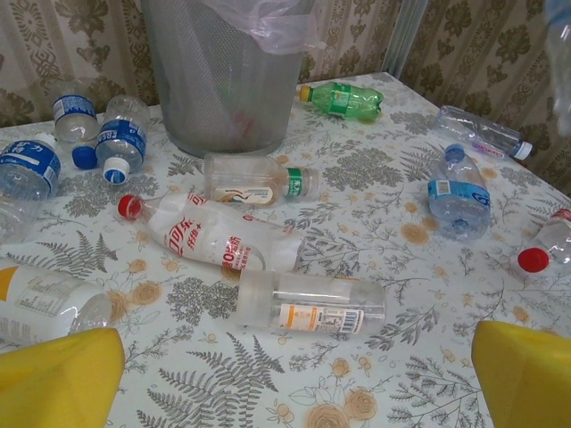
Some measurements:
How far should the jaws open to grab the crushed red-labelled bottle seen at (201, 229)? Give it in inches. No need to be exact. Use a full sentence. The crushed red-labelled bottle seen at (201, 229) is roughly 3 inches across.
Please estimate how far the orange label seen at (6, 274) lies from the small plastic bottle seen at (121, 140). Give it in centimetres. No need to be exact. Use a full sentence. Going straight from the orange label seen at (6, 274) to the small plastic bottle seen at (121, 140) covers 22 centimetres.
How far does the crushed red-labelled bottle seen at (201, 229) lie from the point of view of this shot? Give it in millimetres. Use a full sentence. The depth of the crushed red-labelled bottle seen at (201, 229) is 402 millimetres.
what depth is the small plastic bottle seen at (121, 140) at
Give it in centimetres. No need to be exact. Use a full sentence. From the lens, the small plastic bottle seen at (121, 140) is about 46 centimetres away.
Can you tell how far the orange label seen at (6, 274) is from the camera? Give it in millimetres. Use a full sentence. Measured from the camera, the orange label seen at (6, 274) is 306 millimetres away.
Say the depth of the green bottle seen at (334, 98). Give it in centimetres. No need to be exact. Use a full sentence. In this image, the depth of the green bottle seen at (334, 98) is roughly 66 centimetres.
